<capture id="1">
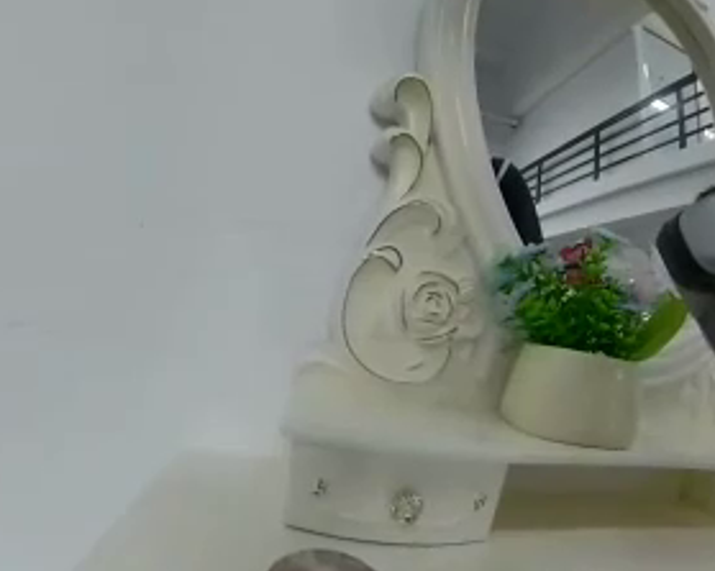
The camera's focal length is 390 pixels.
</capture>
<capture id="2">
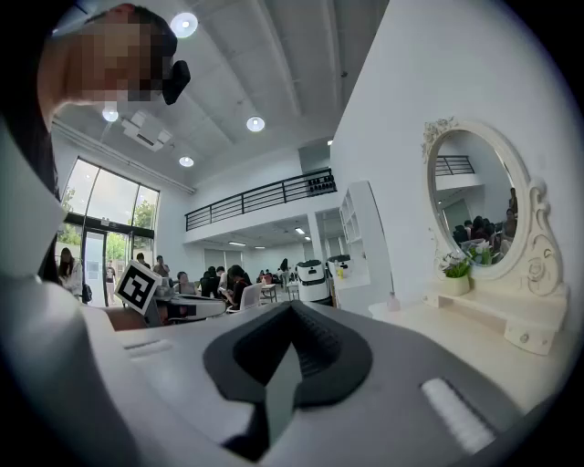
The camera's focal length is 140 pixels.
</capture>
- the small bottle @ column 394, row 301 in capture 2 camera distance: 624mm
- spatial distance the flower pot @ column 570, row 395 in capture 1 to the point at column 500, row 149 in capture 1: 276mm
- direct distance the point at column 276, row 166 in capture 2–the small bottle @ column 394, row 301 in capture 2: 5304mm
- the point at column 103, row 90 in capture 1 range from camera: 404mm
